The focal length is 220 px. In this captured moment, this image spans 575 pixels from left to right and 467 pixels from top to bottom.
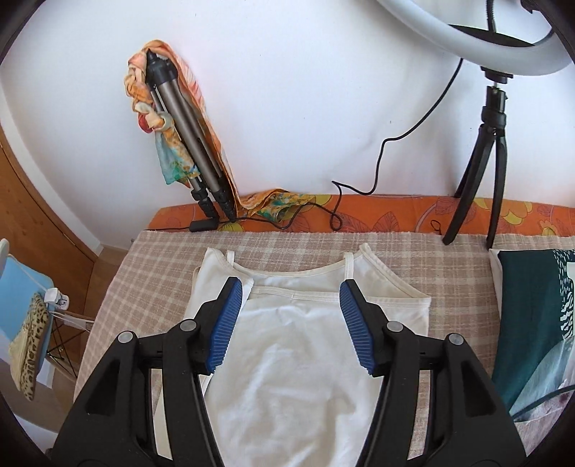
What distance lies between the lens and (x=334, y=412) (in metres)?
0.158

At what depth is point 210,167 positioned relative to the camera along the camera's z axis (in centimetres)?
31.5

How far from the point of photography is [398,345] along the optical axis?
0.063 metres

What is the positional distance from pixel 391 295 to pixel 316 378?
123 mm

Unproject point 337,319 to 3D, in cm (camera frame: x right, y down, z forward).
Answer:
(5.4, 10.4, 22.9)

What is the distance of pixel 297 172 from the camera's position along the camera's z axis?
35.1 cm

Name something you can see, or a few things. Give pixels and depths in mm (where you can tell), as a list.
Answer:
- orange floral strip (395, 212): 306 mm
- folded teal printed garment (532, 309)
- white camisole (288, 345): 223 mm

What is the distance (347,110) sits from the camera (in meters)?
0.247

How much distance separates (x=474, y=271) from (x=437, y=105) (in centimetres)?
21.1

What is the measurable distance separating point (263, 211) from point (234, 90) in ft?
0.651

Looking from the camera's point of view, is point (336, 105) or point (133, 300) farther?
point (133, 300)

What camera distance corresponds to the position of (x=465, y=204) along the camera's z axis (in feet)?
0.657

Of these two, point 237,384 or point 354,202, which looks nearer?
point 237,384

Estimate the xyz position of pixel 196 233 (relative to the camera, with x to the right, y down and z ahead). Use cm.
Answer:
(-17.6, 1.4, 40.2)

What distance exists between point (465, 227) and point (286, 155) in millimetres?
295

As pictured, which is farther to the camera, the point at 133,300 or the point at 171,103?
the point at 133,300

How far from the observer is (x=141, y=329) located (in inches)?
11.41

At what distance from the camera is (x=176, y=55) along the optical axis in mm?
213
